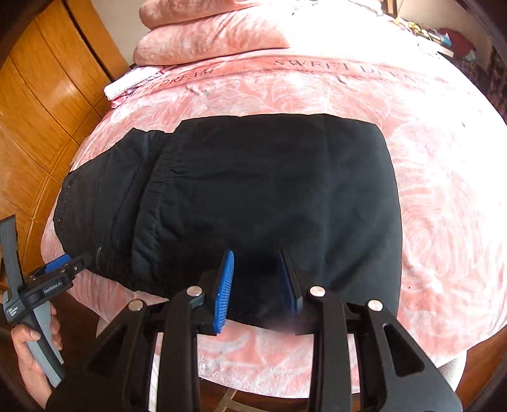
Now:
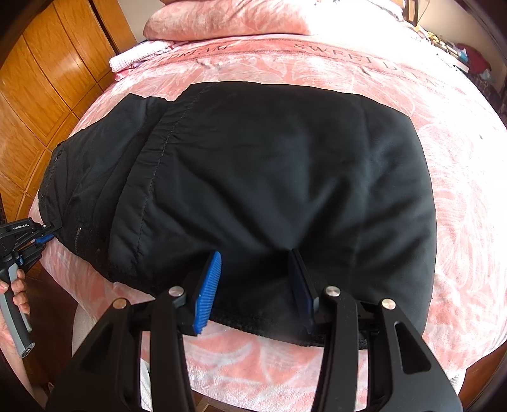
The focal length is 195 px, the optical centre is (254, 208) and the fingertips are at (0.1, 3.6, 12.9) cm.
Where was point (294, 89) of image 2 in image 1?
[267, 118]
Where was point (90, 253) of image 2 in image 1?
[113, 268]
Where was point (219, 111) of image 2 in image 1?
[206, 145]
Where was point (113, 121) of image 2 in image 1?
[120, 153]
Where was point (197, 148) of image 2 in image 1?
[191, 179]
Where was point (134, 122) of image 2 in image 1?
[139, 155]
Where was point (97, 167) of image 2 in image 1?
[110, 194]
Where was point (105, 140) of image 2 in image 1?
[113, 171]
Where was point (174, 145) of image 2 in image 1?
[173, 178]
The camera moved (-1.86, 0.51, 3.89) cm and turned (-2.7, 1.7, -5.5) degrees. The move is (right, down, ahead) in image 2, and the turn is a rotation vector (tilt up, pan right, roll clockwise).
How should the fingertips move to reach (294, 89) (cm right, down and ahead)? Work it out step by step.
Same point in image 1: (267, 118)
Lens distortion: too large to triangulate
Depth ≈ 14.9 cm
Right of the camera ≈ 3.6 cm
Down from the camera ≈ -10.7 cm
Offset = (right, down, depth) − fingertips = (3.6, -10.7, 14.9) − (0.1, 3.6, 12.9) = (3.5, -14.3, 2.0) cm
Between the fingers? no
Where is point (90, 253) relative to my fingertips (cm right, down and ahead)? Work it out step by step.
Same point in image 1: (113, 268)
Lens distortion: too large to triangulate
Depth ≈ 14.1 cm
Right of the camera ≈ -16.5 cm
Down from the camera ≈ 4.6 cm
Offset = (right, down, depth) − fingertips = (-16.5, 4.6, 14.1) − (0.1, 3.6, 12.9) = (-16.6, 1.0, 1.2) cm
Between the fingers? no
